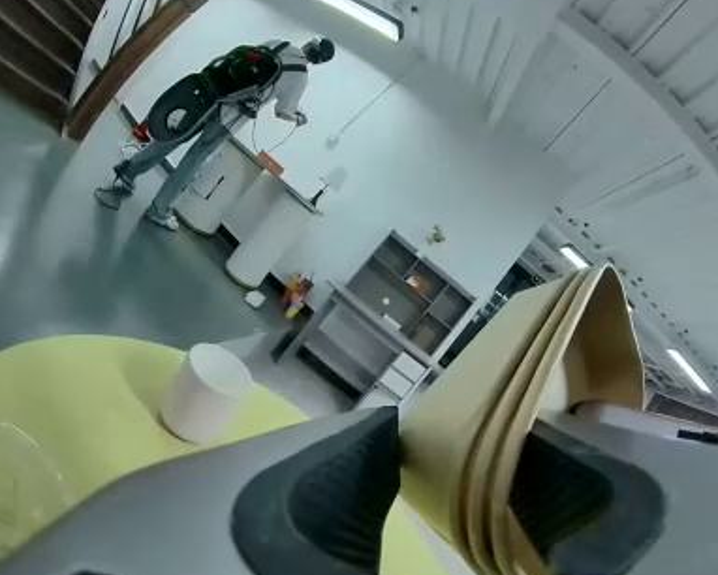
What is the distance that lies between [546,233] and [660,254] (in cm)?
132.4

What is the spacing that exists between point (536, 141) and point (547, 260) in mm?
1793

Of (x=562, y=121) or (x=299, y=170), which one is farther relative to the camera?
(x=299, y=170)

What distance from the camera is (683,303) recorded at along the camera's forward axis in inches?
71.64

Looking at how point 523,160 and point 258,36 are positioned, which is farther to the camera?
point 258,36

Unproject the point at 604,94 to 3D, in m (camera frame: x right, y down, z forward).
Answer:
(1.484, -1.276, 1.135)

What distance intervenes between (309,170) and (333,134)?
1.255 ft

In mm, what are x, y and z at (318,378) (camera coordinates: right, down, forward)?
(-324, 694, 2207)

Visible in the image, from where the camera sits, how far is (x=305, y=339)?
2198 mm

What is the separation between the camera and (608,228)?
2109mm

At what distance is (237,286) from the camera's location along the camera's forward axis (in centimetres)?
196.4

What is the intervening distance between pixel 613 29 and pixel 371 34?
231.5cm

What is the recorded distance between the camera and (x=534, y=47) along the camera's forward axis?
1.145 meters

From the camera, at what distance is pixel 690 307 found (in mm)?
1740

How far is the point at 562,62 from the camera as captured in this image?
1203 mm

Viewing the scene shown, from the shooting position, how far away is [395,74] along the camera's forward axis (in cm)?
227.3

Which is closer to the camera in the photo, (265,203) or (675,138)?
(675,138)
